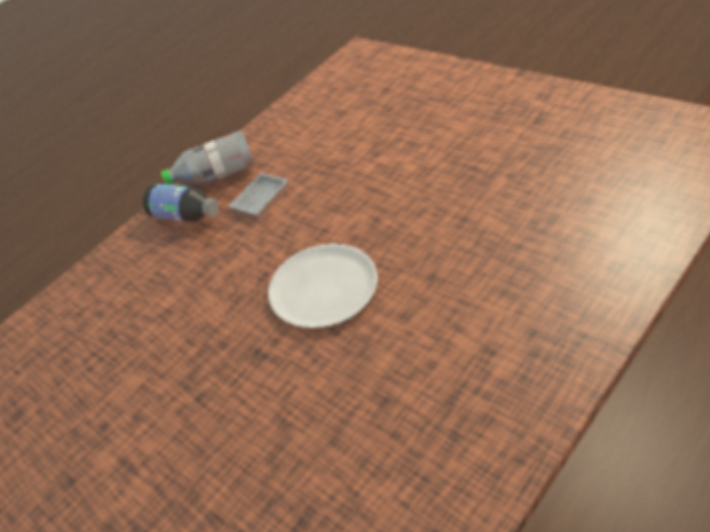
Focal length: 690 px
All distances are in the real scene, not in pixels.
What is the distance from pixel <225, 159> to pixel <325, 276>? about 33.8 cm
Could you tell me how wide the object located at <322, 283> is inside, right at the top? about 15.7 cm
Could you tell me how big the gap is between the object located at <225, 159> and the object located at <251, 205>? about 3.3 cm
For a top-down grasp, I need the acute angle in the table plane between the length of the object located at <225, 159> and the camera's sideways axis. about 20°
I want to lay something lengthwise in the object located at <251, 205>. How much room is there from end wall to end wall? about 8.8 cm
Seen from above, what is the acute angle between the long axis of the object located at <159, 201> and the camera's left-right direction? about 21°
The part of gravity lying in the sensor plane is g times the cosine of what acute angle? about 45°
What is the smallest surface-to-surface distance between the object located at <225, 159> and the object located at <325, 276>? about 26.5 cm
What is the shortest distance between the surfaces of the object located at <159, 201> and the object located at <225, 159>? about 1.2 cm
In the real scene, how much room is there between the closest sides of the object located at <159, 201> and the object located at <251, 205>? about 1.8 cm
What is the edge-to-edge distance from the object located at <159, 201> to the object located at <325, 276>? about 18.7 cm
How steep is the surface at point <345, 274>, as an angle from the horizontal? about 0°
